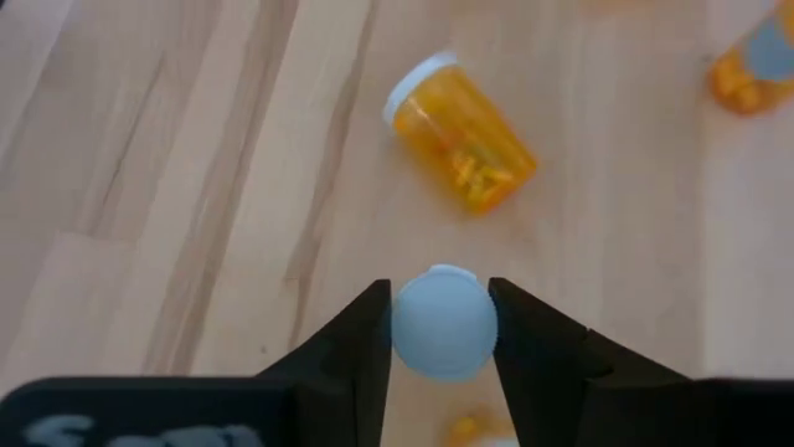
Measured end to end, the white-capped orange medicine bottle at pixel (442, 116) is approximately 2.9 in.
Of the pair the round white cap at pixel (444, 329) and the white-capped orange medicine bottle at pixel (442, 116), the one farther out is the white-capped orange medicine bottle.
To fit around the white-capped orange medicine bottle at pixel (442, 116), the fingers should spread 1.6 in.
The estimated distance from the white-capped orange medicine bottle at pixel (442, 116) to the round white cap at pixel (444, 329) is 4.4 in.
